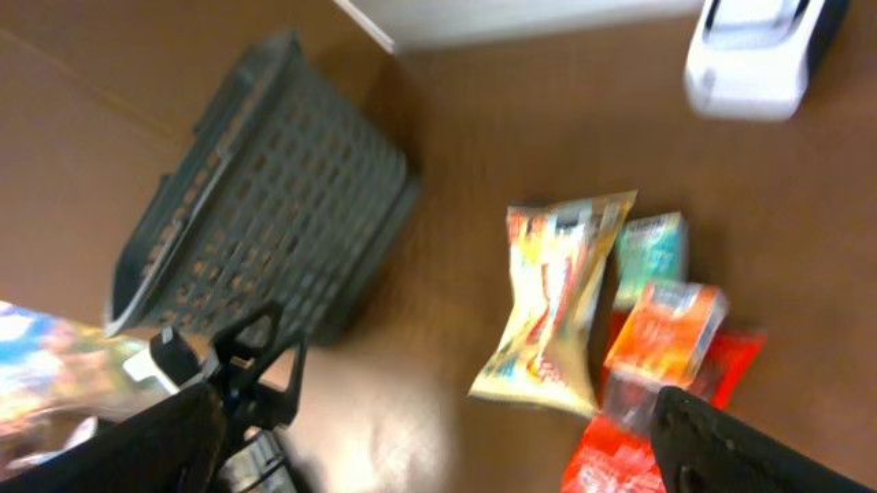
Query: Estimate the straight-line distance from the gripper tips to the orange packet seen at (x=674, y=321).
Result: My estimate: 277 mm.
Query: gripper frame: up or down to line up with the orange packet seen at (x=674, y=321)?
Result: The gripper should go down.
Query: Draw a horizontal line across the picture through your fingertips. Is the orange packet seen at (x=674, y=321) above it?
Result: Yes.
